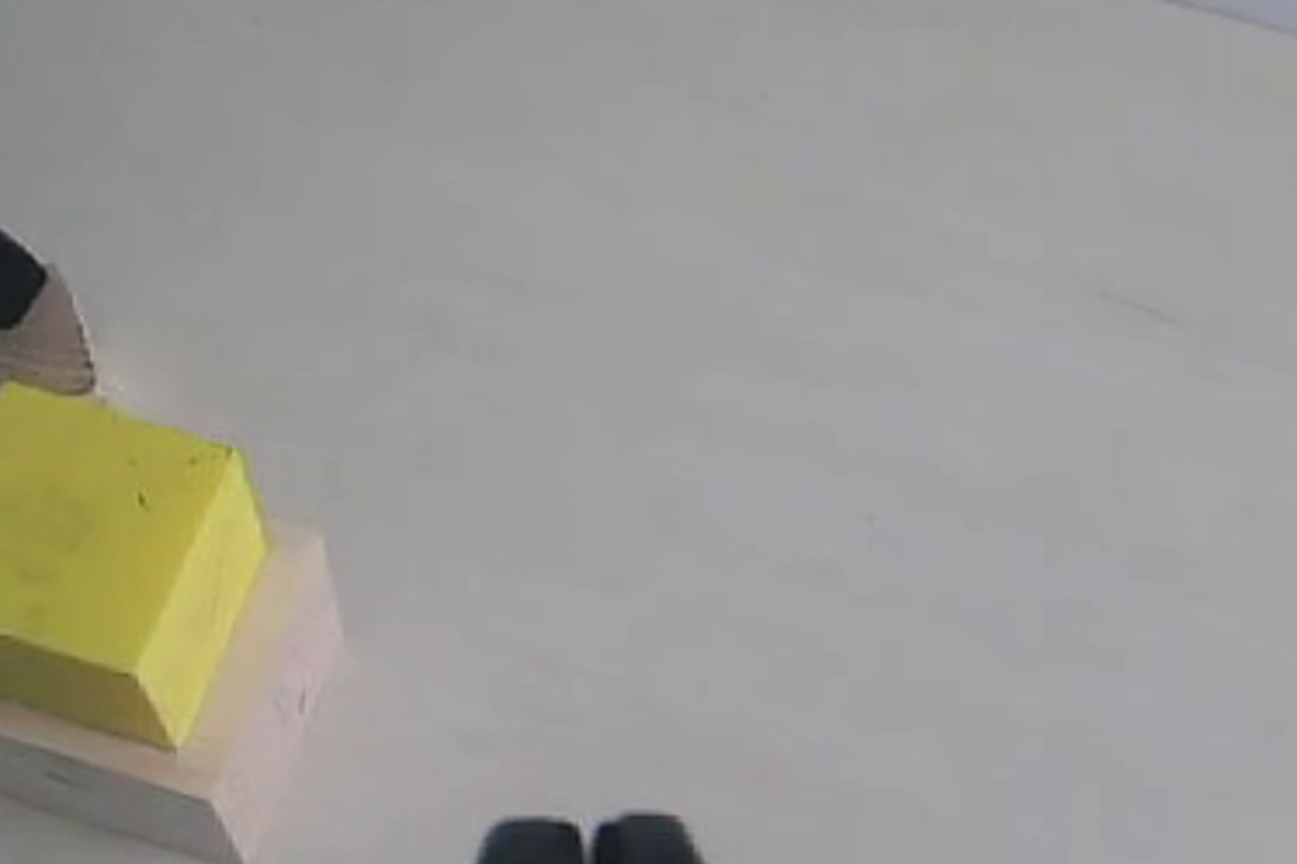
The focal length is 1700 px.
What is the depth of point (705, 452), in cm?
57.0
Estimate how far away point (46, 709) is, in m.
0.44
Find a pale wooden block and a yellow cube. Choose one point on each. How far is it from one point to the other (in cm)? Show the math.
Pale wooden block: at (206, 799), depth ~ 43.8 cm
Yellow cube: at (81, 570), depth ~ 39.5 cm
Offset in the image plane ~ 6.4 cm
Depth offset = 43.8 - 39.5 = 4.3 cm
Distance = sqrt(offset in the image plane**2 + depth offset**2) = sqrt(6.4**2 + 4.3**2) = 7.7 cm
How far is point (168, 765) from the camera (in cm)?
43.9
